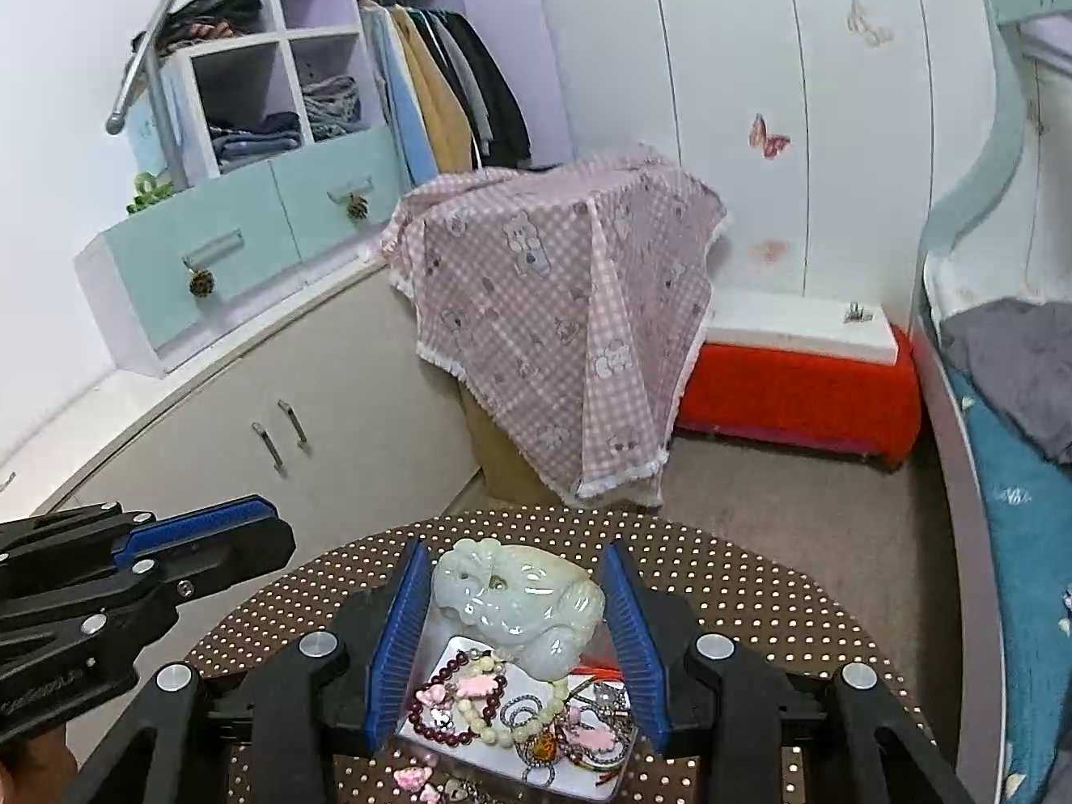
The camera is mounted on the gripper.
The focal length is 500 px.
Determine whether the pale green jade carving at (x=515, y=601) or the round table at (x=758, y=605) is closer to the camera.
pale green jade carving
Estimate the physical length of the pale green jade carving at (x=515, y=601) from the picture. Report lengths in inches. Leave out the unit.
1.6
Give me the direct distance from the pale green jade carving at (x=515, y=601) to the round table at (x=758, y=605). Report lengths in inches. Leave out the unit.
9.8
